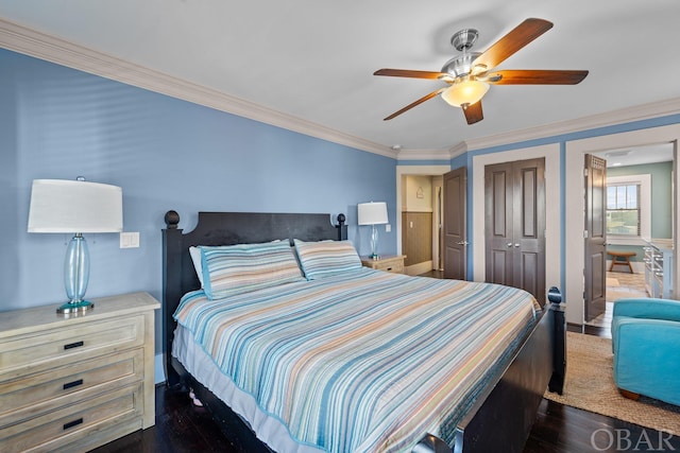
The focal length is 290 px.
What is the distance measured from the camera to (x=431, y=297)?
2035 mm

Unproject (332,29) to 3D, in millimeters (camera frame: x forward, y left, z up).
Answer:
(1832, 50, 1236)

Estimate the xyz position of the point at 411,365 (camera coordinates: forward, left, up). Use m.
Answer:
(1.09, -0.27, -0.52)

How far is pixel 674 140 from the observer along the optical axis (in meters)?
3.03

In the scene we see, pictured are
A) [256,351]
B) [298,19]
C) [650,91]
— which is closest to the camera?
[256,351]

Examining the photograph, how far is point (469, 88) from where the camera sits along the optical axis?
1875 mm

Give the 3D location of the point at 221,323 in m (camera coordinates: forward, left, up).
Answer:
(1.66, 0.67, -0.55)

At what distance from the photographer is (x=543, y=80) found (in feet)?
5.90

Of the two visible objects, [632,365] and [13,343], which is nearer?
[13,343]

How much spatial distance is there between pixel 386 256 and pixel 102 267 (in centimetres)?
326

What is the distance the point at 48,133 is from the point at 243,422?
2.17 meters

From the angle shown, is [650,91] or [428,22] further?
[650,91]

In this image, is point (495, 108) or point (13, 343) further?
point (495, 108)

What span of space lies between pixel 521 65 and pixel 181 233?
2985 millimetres

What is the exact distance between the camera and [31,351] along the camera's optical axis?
1487 millimetres

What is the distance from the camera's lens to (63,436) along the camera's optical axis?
157 centimetres

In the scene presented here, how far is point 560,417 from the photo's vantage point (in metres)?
1.91

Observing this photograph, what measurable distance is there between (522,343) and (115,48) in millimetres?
3079

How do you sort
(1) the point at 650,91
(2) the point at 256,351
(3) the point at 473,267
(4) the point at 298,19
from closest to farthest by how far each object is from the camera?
(2) the point at 256,351
(4) the point at 298,19
(1) the point at 650,91
(3) the point at 473,267

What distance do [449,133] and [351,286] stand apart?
275cm

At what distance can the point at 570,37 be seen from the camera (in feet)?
6.25

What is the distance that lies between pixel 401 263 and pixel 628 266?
6.07m

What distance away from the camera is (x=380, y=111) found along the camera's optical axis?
316 cm
